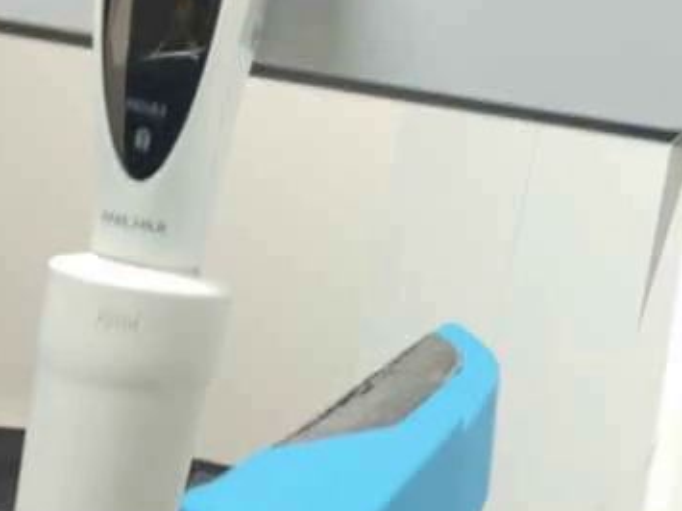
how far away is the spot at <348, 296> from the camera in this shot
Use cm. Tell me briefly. The estimated depth of the spot at <348, 296> from the camera is 99.2 cm.
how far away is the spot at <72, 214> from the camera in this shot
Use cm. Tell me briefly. The estimated depth of the spot at <72, 214> from the camera is 106.0 cm.
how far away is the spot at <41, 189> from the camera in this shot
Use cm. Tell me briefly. The estimated depth of the spot at <41, 189> from the camera is 106.2 cm.
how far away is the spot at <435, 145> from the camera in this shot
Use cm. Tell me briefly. The estimated depth of the spot at <435, 145> from the camera is 43.1 cm.
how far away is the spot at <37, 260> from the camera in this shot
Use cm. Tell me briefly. The estimated depth of the spot at <37, 260> from the camera is 107.6 cm.
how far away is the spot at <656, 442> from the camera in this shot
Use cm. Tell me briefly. The estimated depth of the spot at <656, 442> from the camera is 17.2 cm.
